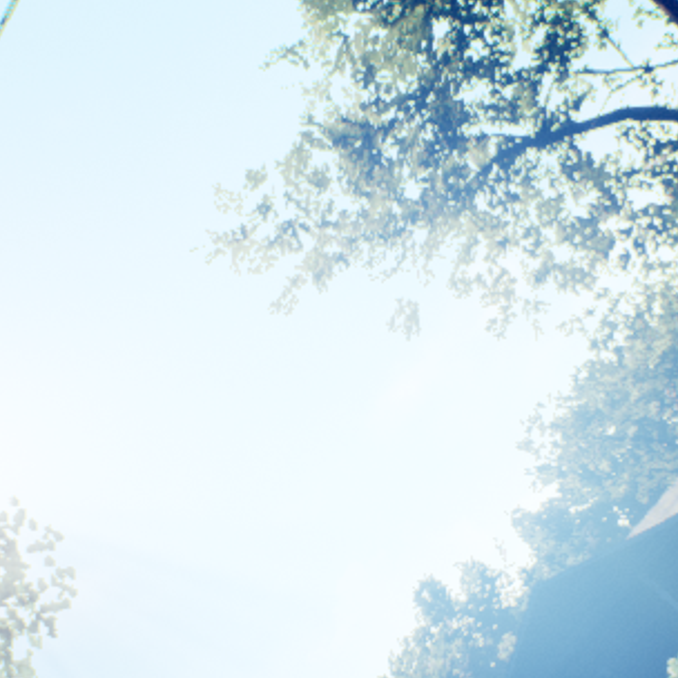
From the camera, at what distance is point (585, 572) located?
22.2 meters

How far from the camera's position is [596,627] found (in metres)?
22.9

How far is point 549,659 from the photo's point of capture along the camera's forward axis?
22.1m

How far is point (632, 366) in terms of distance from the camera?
6560cm

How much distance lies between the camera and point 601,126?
67.0 feet

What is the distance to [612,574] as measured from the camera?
2178cm
